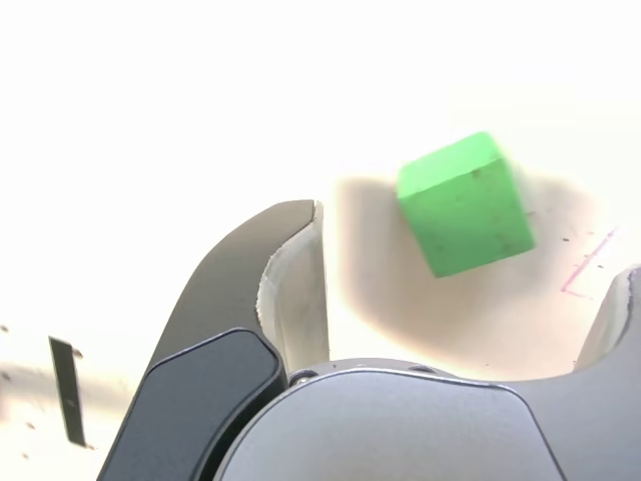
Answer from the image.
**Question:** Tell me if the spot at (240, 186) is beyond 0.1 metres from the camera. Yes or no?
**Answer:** Yes

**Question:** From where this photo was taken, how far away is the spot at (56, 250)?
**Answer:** 25.5 centimetres

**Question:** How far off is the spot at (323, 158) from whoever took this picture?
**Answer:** 18.6 centimetres

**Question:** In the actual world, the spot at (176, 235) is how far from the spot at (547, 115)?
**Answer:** 19.6 centimetres

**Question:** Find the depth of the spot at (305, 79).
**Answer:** 17.1 centimetres

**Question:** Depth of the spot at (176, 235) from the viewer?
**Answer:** 22.9 centimetres

